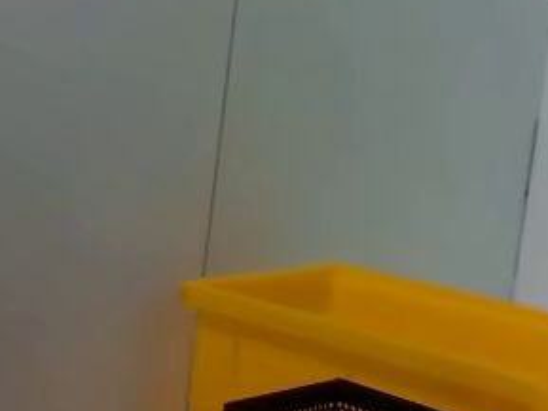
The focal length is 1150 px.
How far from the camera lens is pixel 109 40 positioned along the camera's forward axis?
0.54 metres

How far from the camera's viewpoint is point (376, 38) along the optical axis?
72.5 cm

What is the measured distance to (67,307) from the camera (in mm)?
546

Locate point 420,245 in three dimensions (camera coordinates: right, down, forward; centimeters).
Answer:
(10.1, 2.7, 81.9)

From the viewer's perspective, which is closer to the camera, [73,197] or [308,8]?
[73,197]

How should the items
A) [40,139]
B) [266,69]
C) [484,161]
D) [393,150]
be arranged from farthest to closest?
[484,161], [393,150], [266,69], [40,139]

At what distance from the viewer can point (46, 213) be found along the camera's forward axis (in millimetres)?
524

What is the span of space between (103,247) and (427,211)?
1.066ft

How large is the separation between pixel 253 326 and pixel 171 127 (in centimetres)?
11.2

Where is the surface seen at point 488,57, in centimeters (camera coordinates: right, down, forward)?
(15.6, -10.9, 85.5)

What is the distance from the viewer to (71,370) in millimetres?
556

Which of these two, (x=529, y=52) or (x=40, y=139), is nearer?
(x=40, y=139)

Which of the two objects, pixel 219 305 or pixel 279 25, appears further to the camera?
pixel 279 25

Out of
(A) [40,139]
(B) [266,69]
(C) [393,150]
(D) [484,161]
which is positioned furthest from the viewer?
(D) [484,161]

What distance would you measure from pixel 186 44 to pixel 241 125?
0.222 feet

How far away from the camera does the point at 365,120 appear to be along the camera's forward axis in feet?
2.40

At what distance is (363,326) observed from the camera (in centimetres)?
65.1

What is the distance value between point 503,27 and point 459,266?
0.18m

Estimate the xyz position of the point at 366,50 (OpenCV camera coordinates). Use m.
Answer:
(0.058, -0.097, 0.719)

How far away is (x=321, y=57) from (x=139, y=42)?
15.7cm

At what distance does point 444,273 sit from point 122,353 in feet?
1.12

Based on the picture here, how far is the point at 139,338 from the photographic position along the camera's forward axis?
1.940 ft

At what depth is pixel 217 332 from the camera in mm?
555
